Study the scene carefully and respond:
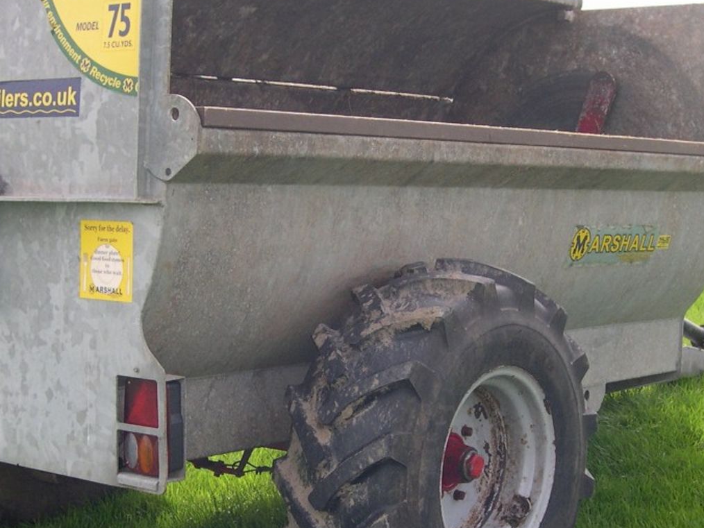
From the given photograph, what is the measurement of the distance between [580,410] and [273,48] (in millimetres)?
2128

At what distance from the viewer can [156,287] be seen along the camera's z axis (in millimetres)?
3212

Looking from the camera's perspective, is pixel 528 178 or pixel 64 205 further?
pixel 528 178

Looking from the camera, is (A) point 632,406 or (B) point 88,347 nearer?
(B) point 88,347

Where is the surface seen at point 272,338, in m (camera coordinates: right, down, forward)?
(-0.23, 0.22, 3.68)

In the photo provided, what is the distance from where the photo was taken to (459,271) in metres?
3.83

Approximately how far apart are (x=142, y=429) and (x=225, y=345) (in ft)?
1.25

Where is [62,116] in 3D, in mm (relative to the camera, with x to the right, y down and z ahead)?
(-789, -404, 3401)

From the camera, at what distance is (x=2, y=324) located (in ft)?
12.0

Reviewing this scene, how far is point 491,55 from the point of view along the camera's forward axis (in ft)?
19.9

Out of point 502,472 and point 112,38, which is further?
point 502,472

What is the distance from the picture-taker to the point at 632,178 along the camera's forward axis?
4.62 meters

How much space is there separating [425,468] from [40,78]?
1.51m

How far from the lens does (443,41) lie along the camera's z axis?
5.89 m

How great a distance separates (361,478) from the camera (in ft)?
10.9

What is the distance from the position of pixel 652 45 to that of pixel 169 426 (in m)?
3.37

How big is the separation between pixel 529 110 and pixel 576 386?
2.30 metres

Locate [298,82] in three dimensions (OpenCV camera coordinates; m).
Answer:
(-0.23, -0.79, 5.51)

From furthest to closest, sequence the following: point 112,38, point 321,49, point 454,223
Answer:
point 321,49 > point 454,223 > point 112,38

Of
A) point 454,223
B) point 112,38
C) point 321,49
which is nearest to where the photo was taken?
point 112,38

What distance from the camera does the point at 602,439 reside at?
5.64m

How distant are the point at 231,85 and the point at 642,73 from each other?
1.89 m

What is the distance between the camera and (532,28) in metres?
5.96
